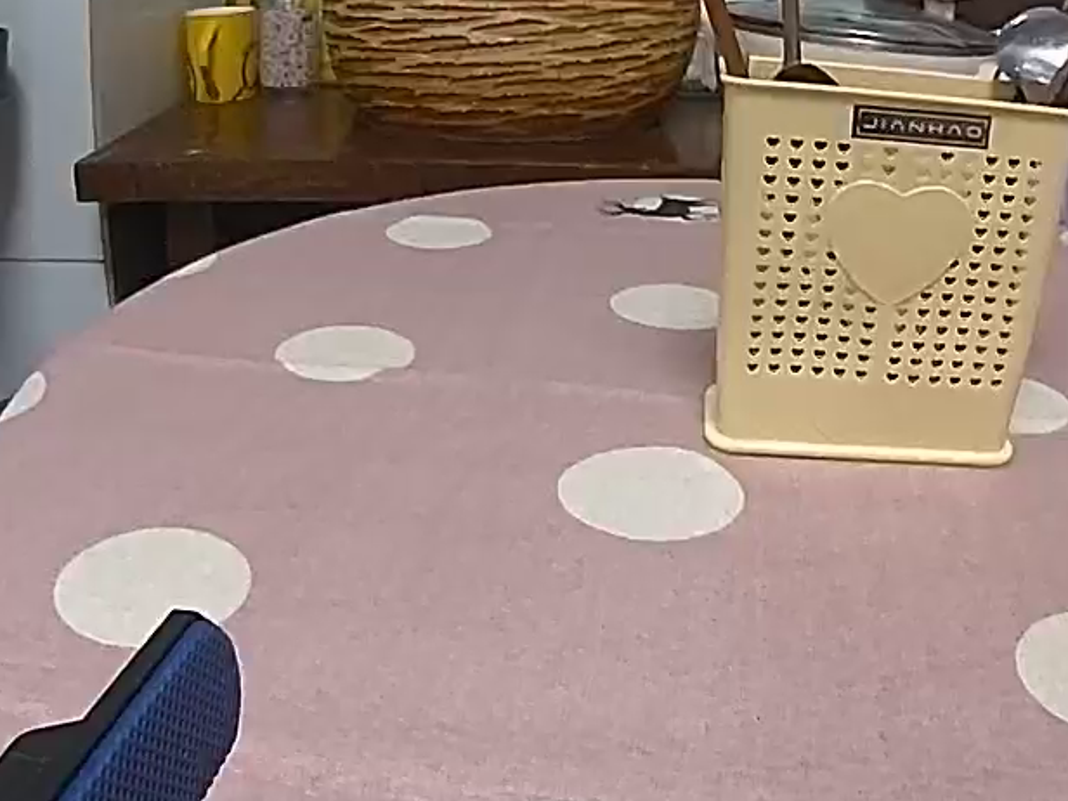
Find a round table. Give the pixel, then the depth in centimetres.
(x=498, y=633), 31.7 cm
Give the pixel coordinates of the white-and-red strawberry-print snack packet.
I can't see the white-and-red strawberry-print snack packet here.
